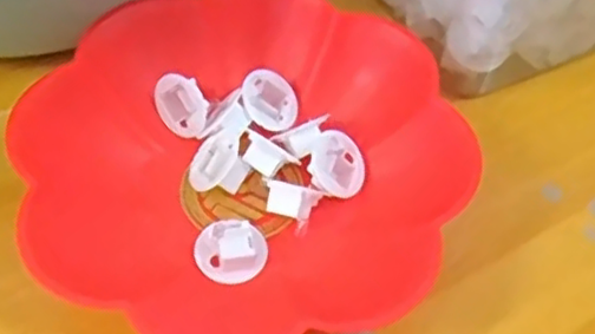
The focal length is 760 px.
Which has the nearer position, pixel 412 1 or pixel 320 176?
pixel 320 176

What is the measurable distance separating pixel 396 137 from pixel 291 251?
0.255ft

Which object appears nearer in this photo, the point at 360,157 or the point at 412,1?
the point at 360,157

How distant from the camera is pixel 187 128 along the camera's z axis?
15.38 inches

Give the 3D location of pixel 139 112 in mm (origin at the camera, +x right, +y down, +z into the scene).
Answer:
(-80, -28, 389)

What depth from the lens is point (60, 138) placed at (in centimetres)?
34.7

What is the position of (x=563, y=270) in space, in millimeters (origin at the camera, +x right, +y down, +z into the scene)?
(128, 50, 362)

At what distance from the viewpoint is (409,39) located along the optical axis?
382mm

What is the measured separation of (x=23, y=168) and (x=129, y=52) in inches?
3.33

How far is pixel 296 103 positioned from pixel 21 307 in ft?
0.547

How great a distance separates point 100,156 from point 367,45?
0.474ft

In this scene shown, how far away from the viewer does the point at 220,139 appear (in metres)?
0.377

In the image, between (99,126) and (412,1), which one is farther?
(412,1)

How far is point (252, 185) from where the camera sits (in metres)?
0.377

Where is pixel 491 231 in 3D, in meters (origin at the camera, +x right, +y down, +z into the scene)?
(0.095, 0.032, 0.369)

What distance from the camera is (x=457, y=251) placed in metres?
0.361

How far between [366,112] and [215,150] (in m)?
0.080

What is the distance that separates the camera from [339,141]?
0.372 meters

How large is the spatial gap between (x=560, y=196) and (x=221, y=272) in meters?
0.175

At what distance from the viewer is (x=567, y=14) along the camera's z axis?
384mm

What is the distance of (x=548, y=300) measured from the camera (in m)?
0.353
